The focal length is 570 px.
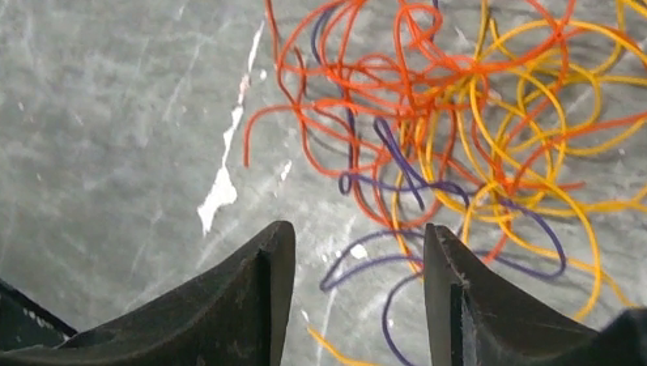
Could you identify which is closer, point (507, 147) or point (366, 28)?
point (507, 147)

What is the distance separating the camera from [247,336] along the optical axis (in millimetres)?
99

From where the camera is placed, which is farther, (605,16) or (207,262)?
(207,262)

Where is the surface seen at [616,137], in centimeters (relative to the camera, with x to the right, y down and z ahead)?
(11.4, -1.7, 21.0)

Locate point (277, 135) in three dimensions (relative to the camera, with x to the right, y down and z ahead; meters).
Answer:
(-0.022, -0.023, 0.281)

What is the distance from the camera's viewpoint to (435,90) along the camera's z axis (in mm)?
228

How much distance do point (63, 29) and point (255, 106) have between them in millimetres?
136

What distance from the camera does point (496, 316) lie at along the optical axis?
0.268 ft

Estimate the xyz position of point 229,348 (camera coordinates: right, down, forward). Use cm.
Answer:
(-1.4, 2.5, 8.8)

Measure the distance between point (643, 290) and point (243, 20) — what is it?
0.711ft

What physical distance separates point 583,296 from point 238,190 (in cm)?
17.2

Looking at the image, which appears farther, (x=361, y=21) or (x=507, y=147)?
(x=361, y=21)

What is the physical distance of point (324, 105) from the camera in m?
0.261

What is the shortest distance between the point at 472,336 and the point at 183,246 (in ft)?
0.862

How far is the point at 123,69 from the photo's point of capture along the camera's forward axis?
0.320m

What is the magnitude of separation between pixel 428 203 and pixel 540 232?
5.0cm

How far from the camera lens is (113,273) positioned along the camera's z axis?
347mm

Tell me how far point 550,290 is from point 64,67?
290mm

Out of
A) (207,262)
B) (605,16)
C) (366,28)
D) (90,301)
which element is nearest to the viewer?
(605,16)

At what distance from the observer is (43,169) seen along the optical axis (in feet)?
1.184

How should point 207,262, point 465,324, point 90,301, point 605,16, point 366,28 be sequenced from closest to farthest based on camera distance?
1. point 465,324
2. point 605,16
3. point 366,28
4. point 207,262
5. point 90,301

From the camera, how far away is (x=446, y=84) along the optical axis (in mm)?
224

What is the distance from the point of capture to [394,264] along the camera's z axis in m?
0.263
